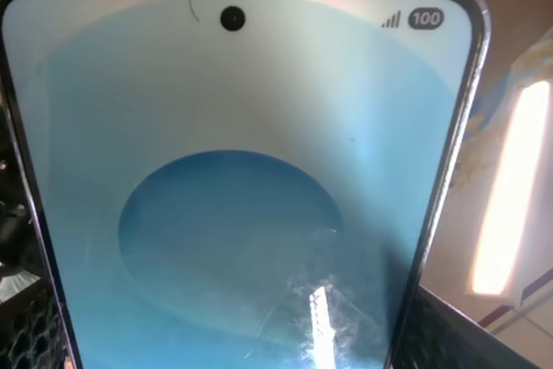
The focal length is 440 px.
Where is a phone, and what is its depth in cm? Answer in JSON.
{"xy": [239, 107], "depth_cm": 7.0}
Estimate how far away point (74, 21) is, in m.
0.066
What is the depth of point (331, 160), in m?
0.073
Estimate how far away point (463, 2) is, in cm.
6.2
